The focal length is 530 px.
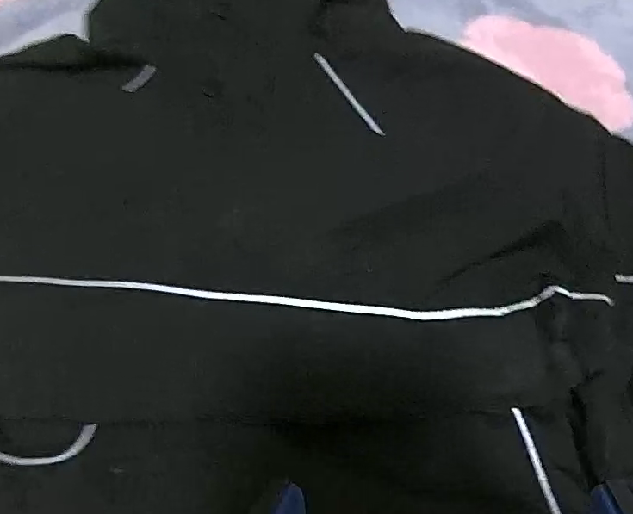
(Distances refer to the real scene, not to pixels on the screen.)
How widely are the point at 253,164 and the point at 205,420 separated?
0.385 ft

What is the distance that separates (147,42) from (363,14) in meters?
0.124

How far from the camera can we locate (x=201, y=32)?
0.915 feet

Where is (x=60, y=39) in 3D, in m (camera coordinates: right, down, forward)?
(-0.164, -0.136, 0.282)

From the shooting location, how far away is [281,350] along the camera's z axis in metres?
0.206

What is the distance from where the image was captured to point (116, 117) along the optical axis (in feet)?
0.849

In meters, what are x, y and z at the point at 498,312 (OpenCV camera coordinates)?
(0.077, 0.023, 0.217)

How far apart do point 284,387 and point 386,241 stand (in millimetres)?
77

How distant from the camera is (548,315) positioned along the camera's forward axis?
217 mm

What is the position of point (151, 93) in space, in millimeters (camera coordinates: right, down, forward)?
(-91, -88, 267)

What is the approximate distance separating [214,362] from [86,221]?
0.094 metres

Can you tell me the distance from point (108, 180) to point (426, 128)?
0.158m

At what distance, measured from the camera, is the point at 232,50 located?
0.905 feet

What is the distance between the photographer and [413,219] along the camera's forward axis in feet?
0.773

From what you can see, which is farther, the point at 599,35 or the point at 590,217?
the point at 599,35

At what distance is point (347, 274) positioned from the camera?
223 mm

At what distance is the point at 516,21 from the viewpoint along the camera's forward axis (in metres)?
0.317

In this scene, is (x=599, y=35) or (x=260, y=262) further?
(x=599, y=35)

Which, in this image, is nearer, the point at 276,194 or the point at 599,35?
the point at 276,194

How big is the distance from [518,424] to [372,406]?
0.061 m

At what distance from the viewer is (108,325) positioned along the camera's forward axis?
0.688ft
